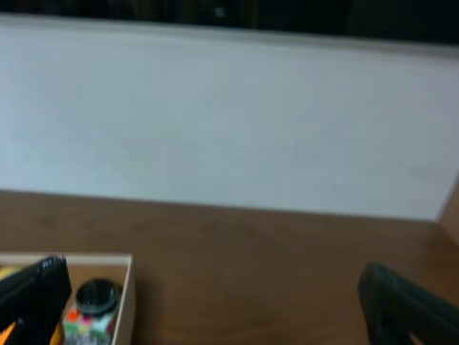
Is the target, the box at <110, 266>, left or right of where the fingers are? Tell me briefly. Easy: left.
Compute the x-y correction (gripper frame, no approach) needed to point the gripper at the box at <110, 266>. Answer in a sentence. It's 13.4 cm left and 21.3 cm down in the gripper's frame.
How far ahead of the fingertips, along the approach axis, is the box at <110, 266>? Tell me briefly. 24.6 cm in the pointing direction.
